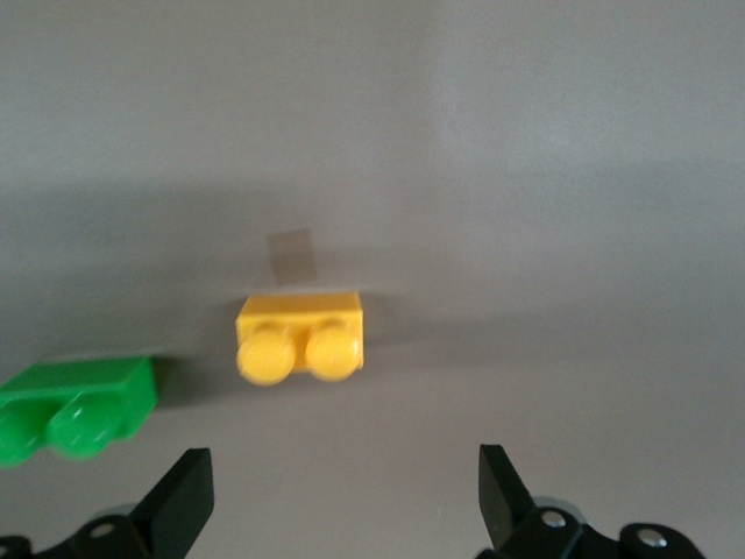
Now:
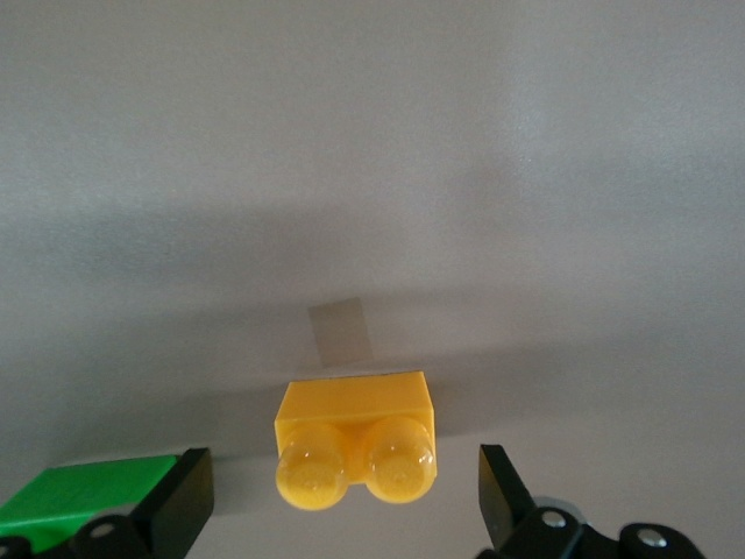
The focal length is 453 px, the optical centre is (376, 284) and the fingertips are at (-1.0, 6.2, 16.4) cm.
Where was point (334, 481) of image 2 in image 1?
[283, 361]
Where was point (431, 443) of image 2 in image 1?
[359, 336]
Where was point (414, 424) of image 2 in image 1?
[347, 324]
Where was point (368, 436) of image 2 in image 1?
[310, 332]
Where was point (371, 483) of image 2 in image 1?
[312, 364]
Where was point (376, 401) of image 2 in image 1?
[318, 308]
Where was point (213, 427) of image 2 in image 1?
[182, 332]
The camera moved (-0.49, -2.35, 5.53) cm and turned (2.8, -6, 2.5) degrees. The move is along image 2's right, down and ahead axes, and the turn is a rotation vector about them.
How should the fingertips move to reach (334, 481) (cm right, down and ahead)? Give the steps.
In image 1: (283, 361)
Lens distortion: small
With the camera's turn undone = (283, 361) rotated by (-2.8, 6, -2.5) degrees = (335, 386)
Shift in y = 386 - 481 = -95 px
Pixels from centre = 386 - 284 = 102 px
Depth = (focal length · move down - pixels from centre · move ahead) / shift = (453 · (-2.35) - 102 · 5.53) / (-95) = (-1064.55 - 564.06) / (-95) = -1628.61 / (-95) = 17.1 cm
Right of the camera = (x - centre x) · depth / focal length = (334 - 376) · 17.1 / 453 = -1.6 cm
Down from the camera = (y - centre y) · depth / focal length = (481 - 284) · 17.1 / 453 = 7.4 cm
Offset = (right, down, depth) - fingertips = (-1.6, 7.4, 17.1) - (-1.0, 6.2, 16.4) = (-0.6, 1.2, 0.7) cm
Would the fingertips close on that exact spot? maybe
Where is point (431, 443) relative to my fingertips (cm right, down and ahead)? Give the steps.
In image 1: (359, 336)
Lens distortion: small
With the camera's turn undone = (359, 336) rotated by (-2.8, 6, -2.5) degrees = (409, 358)
Shift in y = 358 - 443 = -85 px
Pixels from centre = 358 - 284 = 74 px
Depth = (focal length · move down - pixels from centre · move ahead) / shift = (453 · (-2.35) - 74 · 5.53) / (-85) = (-1064.55 - 409.22) / (-85) = -1473.77 / (-85) = 17.3 cm
Right of the camera = (x - centre x) · depth / focal length = (431 - 376) · 17.3 / 453 = 2.1 cm
Down from the camera = (y - centre y) · depth / focal length = (443 - 284) · 17.3 / 453 = 6.1 cm
Offset = (right, down, depth) - fingertips = (2.1, 6.1, 17.3) - (-1.0, 6.2, 16.4) = (3.1, -0.1, 0.9) cm
Would the fingertips close on that exact spot? maybe
